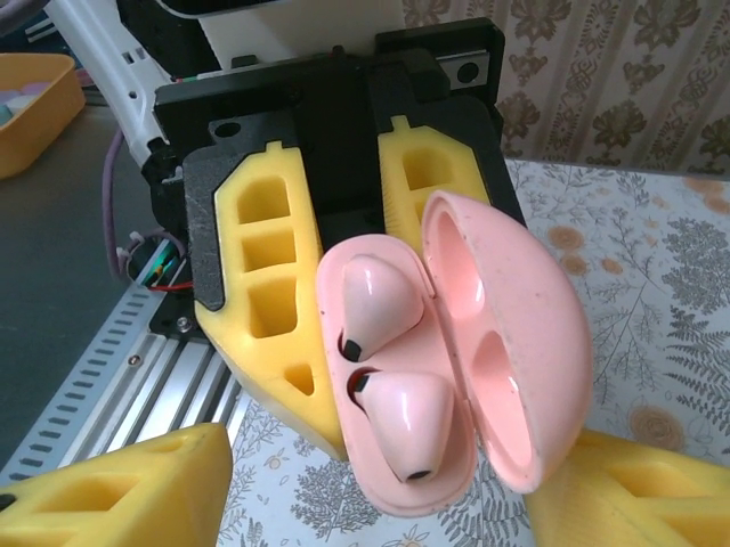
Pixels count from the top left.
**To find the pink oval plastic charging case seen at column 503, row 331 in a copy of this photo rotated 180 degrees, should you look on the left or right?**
left

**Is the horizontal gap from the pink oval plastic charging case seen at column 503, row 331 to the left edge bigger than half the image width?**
yes

